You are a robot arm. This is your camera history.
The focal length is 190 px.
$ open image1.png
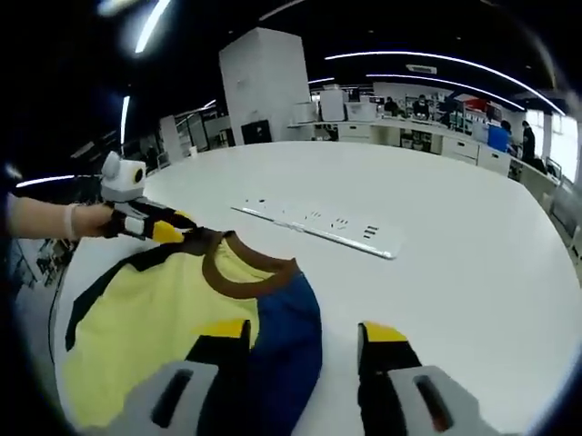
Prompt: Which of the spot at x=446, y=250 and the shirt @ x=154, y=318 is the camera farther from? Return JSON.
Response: {"value": "spot at x=446, y=250"}

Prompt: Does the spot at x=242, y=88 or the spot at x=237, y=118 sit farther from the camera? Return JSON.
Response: {"value": "spot at x=237, y=118"}

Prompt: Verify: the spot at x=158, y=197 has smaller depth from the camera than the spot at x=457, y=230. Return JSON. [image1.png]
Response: {"value": false}

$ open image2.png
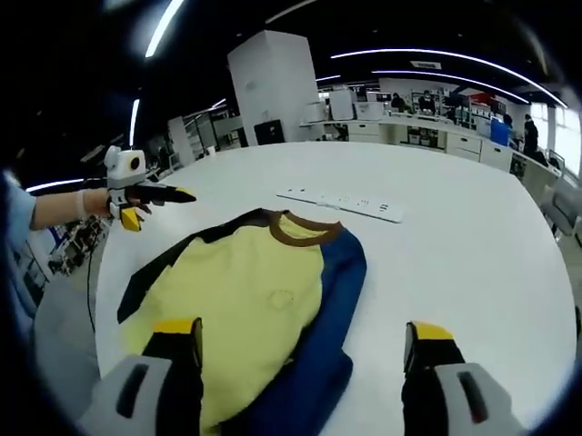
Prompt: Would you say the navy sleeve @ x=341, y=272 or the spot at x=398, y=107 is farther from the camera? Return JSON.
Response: {"value": "spot at x=398, y=107"}

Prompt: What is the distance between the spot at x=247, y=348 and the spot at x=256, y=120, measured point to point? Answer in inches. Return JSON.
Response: {"value_in": 121.4}

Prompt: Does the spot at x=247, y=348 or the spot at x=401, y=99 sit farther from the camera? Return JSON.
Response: {"value": "spot at x=401, y=99"}

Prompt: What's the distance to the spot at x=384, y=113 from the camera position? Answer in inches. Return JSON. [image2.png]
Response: {"value_in": 75.2}

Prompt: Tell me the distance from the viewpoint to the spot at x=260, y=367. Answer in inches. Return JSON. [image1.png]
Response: {"value_in": 4.3}

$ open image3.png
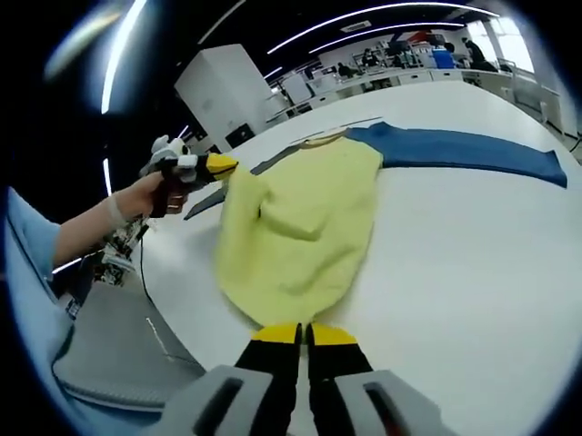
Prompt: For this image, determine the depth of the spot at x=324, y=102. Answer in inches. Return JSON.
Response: {"value_in": 74.7}

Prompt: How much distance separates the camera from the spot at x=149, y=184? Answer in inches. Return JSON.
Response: {"value_in": 9.5}

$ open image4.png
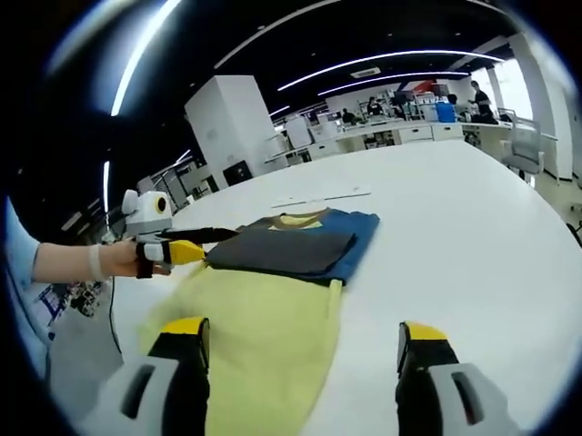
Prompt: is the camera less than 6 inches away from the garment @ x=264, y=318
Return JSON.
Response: {"value": false}

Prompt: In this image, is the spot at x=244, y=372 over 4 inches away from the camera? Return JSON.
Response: {"value": true}

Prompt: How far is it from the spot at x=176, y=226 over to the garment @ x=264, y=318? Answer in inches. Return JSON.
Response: {"value_in": 38.9}

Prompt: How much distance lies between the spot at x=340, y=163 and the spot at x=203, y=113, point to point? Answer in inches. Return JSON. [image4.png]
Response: {"value_in": 114.9}

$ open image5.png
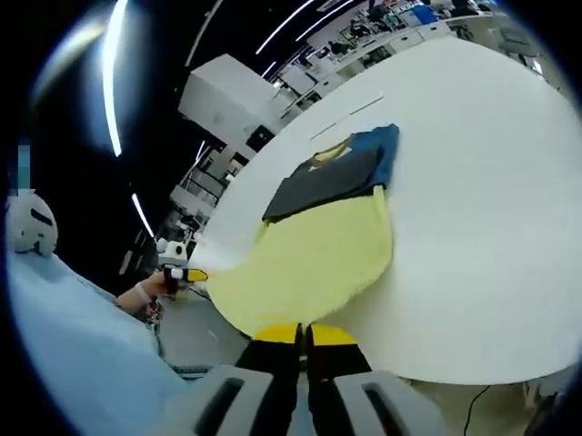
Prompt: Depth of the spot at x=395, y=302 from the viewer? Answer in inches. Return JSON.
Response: {"value_in": 6.0}

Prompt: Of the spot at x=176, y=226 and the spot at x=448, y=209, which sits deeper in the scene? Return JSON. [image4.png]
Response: {"value": "spot at x=176, y=226"}

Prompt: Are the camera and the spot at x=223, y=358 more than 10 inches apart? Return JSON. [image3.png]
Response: {"value": false}

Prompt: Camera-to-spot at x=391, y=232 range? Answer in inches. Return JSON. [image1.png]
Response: {"value_in": 8.9}

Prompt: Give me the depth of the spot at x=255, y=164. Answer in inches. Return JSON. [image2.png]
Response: {"value_in": 30.6}

